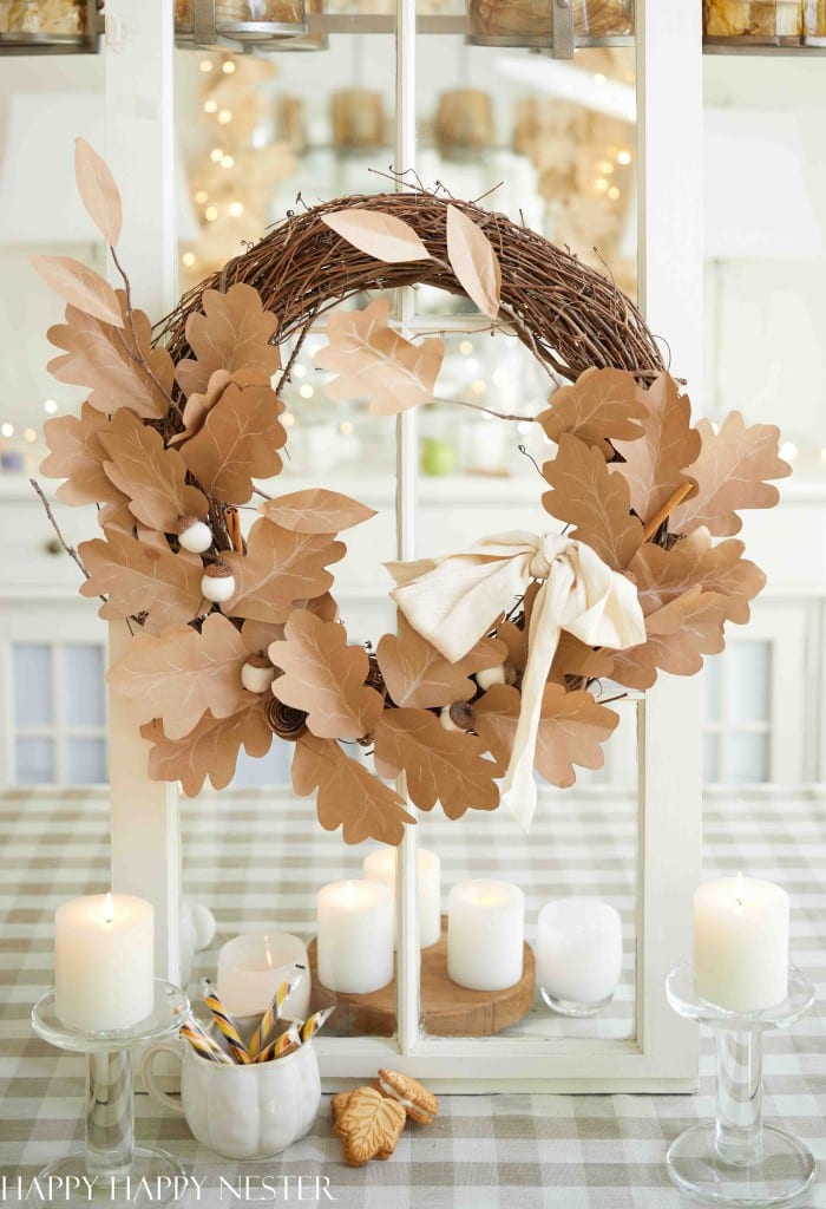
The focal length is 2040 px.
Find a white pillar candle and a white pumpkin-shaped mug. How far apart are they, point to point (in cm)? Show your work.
White pillar candle: pixel (104, 961), depth ≈ 151.5 cm
White pumpkin-shaped mug: pixel (242, 1099), depth ≈ 156.5 cm
Offset in the image plane ≈ 15.1 cm
Depth offset = 156.5 - 151.5 = 5.0 cm
Straight-line distance = sqrt(offset in the image plane^2 + depth offset^2) = sqrt(15.1^2 + 5.0^2) = 15.9 cm
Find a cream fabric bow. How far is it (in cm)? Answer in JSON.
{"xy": [557, 607], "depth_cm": 152.9}
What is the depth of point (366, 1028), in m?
1.75
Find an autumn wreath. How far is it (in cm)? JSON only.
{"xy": [454, 612], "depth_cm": 154.0}
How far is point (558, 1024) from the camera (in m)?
1.77
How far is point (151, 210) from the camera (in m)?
1.64
